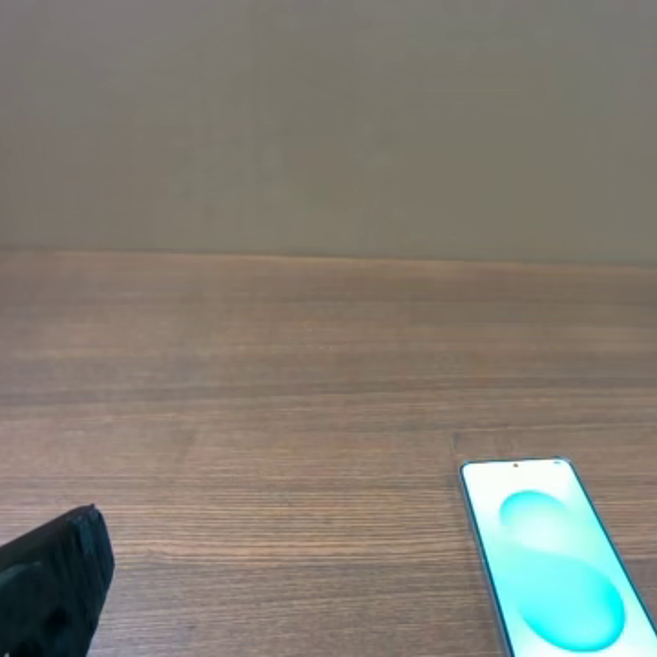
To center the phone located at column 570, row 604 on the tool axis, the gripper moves 7.7cm right and 16.5cm down.
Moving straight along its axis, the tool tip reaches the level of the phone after 12.0cm.
